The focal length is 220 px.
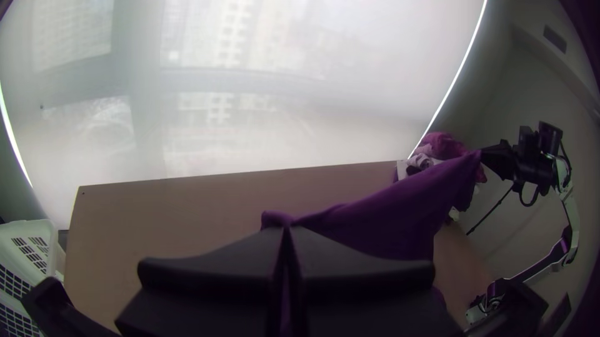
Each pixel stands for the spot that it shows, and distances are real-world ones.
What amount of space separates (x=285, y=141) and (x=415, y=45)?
68.6 cm

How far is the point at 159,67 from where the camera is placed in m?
0.450

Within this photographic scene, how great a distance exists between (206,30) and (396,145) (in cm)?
102.3

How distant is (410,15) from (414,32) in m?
0.079

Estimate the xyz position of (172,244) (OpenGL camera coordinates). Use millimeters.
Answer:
(-220, -141, -363)

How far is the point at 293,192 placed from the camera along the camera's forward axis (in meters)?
0.560

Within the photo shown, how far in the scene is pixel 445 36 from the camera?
24.78 inches

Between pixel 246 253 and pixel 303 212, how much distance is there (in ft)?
1.535

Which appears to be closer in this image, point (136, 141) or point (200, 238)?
point (200, 238)

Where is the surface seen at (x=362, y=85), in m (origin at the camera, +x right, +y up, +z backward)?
(0.292, 0.331, -0.729)

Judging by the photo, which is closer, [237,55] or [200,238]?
[200,238]

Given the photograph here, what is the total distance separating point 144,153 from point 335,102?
2.253ft

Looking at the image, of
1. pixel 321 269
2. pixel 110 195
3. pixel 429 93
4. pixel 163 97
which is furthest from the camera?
pixel 429 93

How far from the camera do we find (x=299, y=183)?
0.589 m

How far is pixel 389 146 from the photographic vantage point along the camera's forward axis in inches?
40.42

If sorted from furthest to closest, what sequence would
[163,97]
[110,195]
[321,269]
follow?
[163,97] > [110,195] > [321,269]

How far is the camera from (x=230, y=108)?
628 mm

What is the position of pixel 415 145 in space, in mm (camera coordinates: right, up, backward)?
(772, 164, -1102)

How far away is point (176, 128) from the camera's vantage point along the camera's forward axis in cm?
58.9

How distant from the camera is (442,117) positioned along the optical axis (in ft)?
3.136

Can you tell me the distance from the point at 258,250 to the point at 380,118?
0.959 metres

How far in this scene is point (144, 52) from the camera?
39.6 cm

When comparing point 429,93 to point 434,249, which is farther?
point 429,93
